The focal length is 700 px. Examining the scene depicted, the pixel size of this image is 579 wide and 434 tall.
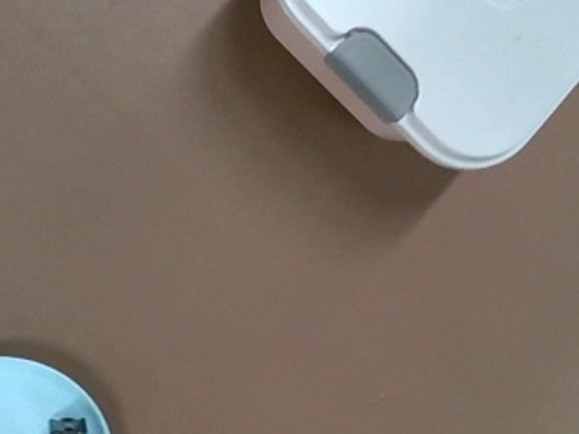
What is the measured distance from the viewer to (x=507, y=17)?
1.614 feet

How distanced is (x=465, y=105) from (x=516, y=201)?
0.742 feet

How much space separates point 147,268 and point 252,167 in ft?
0.41

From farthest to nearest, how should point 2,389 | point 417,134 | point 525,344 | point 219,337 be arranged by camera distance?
point 525,344 > point 219,337 > point 2,389 > point 417,134

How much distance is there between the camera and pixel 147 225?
58.0 cm

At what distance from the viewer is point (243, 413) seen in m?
0.61

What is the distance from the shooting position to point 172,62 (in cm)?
57.8

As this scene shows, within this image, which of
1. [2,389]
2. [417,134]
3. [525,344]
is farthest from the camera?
[525,344]

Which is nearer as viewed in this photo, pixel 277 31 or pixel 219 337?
pixel 277 31

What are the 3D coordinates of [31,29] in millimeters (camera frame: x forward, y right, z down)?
(544, -203, -147)

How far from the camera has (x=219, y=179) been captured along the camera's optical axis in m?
0.60

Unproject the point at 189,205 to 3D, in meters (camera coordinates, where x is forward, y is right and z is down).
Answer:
(0.589, -0.085, -0.010)

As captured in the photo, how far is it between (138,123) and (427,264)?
11.53 inches

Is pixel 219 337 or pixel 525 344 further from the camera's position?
pixel 525 344

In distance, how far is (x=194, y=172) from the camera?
0.59 m

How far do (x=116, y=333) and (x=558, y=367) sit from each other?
43.6 cm

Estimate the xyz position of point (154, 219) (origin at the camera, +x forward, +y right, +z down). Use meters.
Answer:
(0.581, -0.113, 0.002)

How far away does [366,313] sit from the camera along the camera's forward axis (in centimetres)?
64.3

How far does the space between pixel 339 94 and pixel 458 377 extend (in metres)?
0.30

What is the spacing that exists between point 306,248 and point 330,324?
73mm

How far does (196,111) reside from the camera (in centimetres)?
58.7

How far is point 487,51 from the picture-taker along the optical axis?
490 mm

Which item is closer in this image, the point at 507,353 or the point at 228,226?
the point at 228,226
